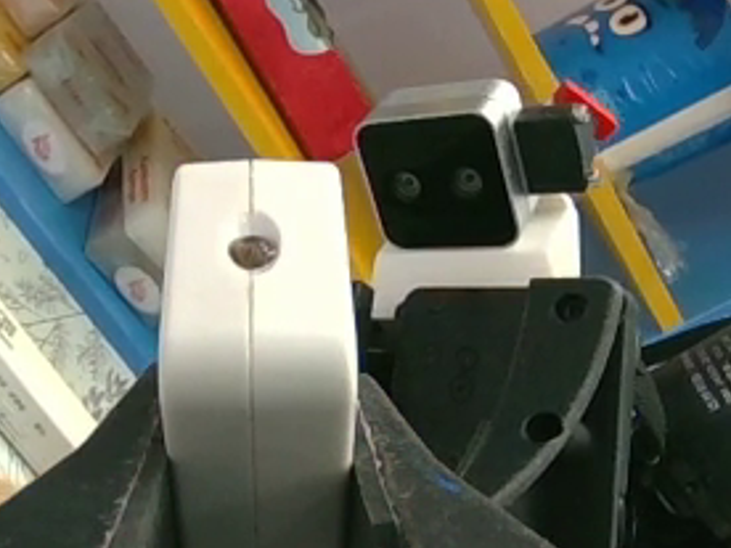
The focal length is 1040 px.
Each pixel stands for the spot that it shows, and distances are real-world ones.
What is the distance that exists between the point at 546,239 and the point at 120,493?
201 millimetres

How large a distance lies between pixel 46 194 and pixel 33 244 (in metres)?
0.032

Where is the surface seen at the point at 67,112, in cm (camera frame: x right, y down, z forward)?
(-16.2, -8.8, 55.4)

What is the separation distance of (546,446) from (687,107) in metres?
0.398

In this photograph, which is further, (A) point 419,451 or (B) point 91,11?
(B) point 91,11

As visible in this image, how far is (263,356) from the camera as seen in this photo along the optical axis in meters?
0.098

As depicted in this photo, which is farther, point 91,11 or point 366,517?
point 91,11

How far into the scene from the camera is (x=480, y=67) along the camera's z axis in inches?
30.90

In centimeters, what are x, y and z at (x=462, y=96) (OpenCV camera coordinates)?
(2.5, -4.7, 28.0)

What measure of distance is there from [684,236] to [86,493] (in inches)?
23.25

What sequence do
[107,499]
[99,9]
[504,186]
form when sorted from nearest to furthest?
[107,499] → [504,186] → [99,9]

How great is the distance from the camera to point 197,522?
0.110m

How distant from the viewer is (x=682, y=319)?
58.4cm

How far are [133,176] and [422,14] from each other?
0.988ft

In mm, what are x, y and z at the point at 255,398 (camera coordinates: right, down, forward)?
(-11, 12, 99)

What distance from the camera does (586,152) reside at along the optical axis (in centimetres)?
28.7

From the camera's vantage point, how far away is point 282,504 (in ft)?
0.357

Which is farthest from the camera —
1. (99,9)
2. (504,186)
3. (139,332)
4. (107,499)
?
(99,9)

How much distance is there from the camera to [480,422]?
24.3cm

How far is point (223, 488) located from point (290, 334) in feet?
0.064

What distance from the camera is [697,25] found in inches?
22.36

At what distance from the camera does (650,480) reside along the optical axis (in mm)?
302
